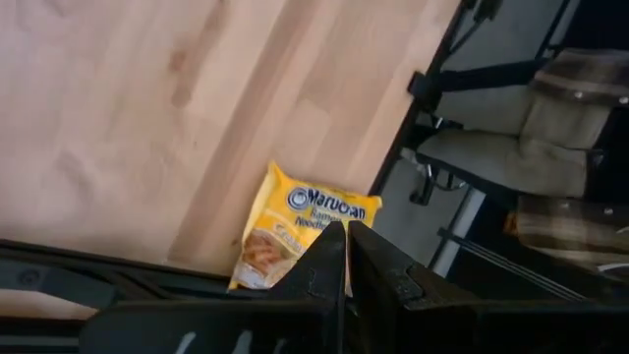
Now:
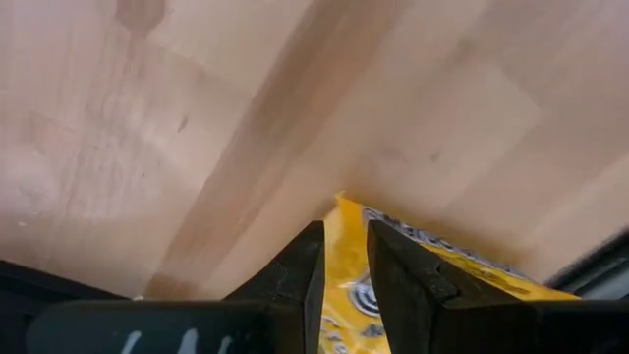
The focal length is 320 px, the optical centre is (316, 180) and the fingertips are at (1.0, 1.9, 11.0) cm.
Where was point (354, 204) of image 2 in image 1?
[278, 169]
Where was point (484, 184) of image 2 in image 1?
[321, 152]
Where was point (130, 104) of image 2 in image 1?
[171, 139]
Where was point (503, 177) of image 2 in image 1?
[327, 148]
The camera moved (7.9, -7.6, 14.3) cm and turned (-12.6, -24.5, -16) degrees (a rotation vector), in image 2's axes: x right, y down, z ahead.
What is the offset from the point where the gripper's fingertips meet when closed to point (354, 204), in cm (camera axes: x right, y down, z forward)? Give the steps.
In image 1: (278, 169)
Lens distortion: small
Corrected for the turn = (278, 169) rotated by (12.6, 24.5, 16) degrees = (434, 104)
Shift in y = 104 - 204 = -100 px
Pixels from centre = 104 - 180 = -76 px
Depth = (focal length × move down - pixels from centre × move ahead) / shift = (320 × (-7.6) - (-76) × 14.3) / (-100) = (-2432 - (-1086.8)) / (-100) = -1345.2 / (-100) = 13.5 cm
Right of the camera = (x - centre x) × depth / focal length = (354 - 316) × 13.5 / 320 = 1.6 cm
Down from the camera = (y - centre y) × depth / focal length = (204 - 180) × 13.5 / 320 = 1.0 cm
From the fingertips = (right, down, depth) - fingertips = (1.6, 1.0, 13.5) - (1.0, 1.9, 11.0) = (0.6, -0.9, 2.5) cm
Between the fingers? no
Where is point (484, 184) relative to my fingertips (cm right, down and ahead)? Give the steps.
In image 1: (321, 152)
Lens distortion: small
Corrected for the turn = (321, 152) rotated by (12.6, 24.5, 16) degrees = (491, 95)
Shift in y = 95 - 184 = -89 px
Pixels from centre = 95 - 180 = -85 px
Depth = (focal length × move down - pixels from centre × move ahead) / shift = (320 × (-7.6) - (-85) × 14.3) / (-89) = (-2432 - (-1215.5)) / (-89) = -1216.5 / (-89) = 13.7 cm
Right of the camera = (x - centre x) × depth / focal length = (484 - 316) × 13.7 / 320 = 7.2 cm
Down from the camera = (y - centre y) × depth / focal length = (184 - 180) × 13.7 / 320 = 0.2 cm
From the fingertips = (right, down, depth) - fingertips = (7.2, 0.2, 13.7) - (1.0, 1.9, 11.0) = (6.2, -1.7, 2.7) cm
Between the fingers? no
